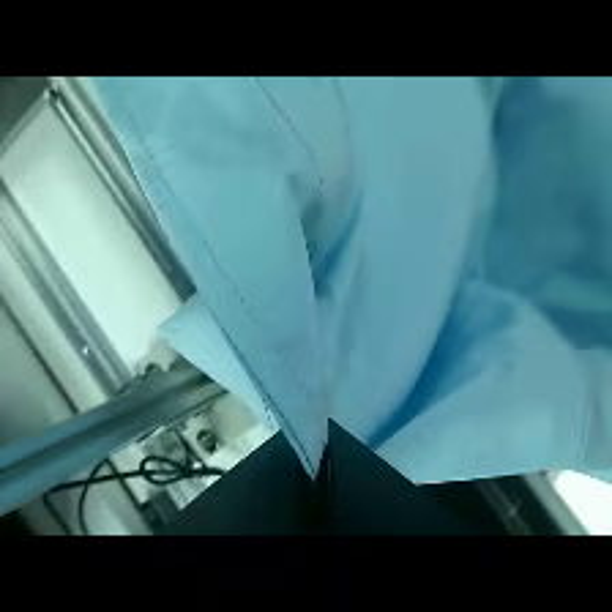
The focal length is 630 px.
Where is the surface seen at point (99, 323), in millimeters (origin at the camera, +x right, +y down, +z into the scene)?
(-146, -14, 546)

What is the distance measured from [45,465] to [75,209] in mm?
285

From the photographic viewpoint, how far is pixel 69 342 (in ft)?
1.879

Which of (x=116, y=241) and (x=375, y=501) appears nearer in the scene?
(x=375, y=501)

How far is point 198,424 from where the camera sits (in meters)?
0.478

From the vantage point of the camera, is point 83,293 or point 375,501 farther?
point 83,293

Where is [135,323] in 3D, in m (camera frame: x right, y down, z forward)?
(-0.110, -0.014, 0.524)

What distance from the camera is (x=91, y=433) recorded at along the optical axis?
34.8 cm

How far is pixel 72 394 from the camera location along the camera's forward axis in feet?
1.922

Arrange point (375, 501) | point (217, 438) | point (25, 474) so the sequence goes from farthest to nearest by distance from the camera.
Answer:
point (217, 438) > point (25, 474) > point (375, 501)

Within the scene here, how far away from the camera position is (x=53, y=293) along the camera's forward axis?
0.567 m

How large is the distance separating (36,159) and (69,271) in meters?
0.098

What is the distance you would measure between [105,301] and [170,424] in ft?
0.565

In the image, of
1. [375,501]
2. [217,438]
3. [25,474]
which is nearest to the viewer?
[375,501]

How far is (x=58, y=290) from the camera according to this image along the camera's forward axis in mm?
564

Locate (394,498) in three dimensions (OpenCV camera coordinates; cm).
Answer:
(2.3, 2.9, 11.4)

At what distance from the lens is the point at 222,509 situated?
10.9cm

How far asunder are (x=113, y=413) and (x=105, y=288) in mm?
190

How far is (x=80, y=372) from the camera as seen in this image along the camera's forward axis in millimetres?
575

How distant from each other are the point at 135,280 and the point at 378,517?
0.433 metres

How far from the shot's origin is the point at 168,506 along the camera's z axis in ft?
1.806

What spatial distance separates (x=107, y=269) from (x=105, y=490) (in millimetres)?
207

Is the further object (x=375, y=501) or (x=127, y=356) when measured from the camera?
(x=127, y=356)
